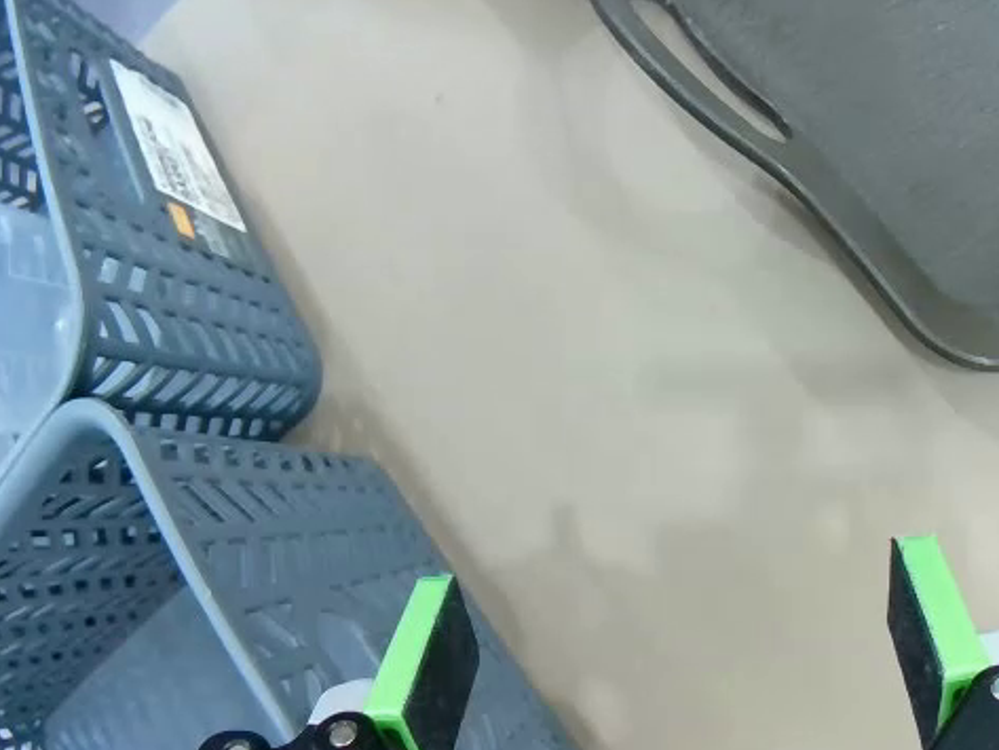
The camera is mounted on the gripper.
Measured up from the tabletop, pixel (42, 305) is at eight centimetres.
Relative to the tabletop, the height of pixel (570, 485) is zero centimetres.
